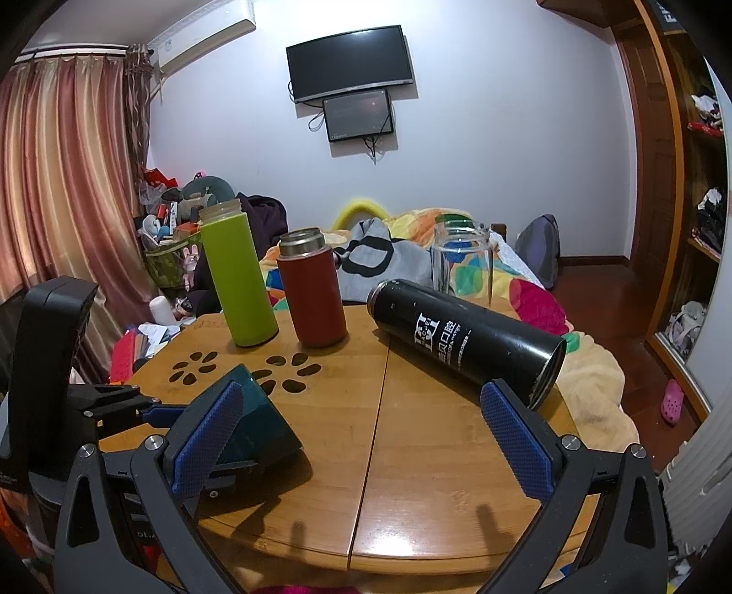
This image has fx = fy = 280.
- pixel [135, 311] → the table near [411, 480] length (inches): 80
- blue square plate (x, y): No blue square plate in view
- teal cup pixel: [261, 425]
